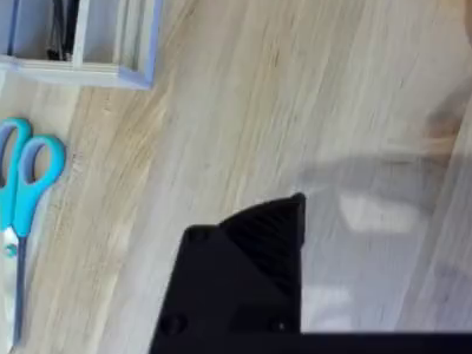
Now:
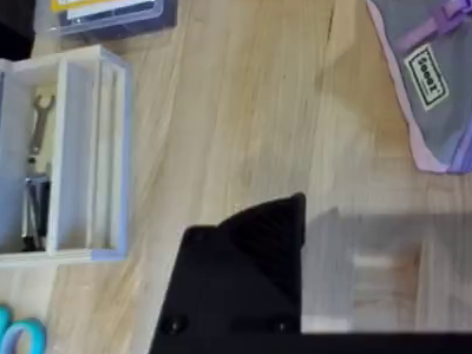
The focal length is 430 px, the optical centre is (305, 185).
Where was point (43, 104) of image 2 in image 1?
out of view
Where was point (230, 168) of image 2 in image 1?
[273, 6]
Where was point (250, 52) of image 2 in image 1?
out of view
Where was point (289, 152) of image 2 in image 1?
out of view
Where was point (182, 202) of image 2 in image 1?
[216, 36]
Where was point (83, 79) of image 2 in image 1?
out of view
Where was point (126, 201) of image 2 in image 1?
[158, 27]
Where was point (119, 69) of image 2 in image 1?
out of view
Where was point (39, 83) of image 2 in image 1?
out of view
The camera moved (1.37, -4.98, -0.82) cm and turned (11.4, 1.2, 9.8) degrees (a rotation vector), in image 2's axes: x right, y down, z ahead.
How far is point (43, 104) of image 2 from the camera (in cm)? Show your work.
Match in image 1: out of view, so can't triangulate
Depth by eye ≈ 42.0 cm
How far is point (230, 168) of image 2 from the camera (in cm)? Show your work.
Match in image 1: (273, 6)
Lens distortion: small
With the camera's turn undone = (273, 6) rotated by (-11.4, -1.2, -9.8) degrees = (245, 107)
Disparity in y = 107 - 168 = -61 px
Pixels from centre = 107 - 185 = -78 px
Depth = (focal length × move down - pixels from centre × move ahead) / disparity = (430 × (-4.98) - (-78) × (-0.82)) / (-61) = (-2141.4 - 63.96) / (-61) = -2205.36 / (-61) = 36.2 cm
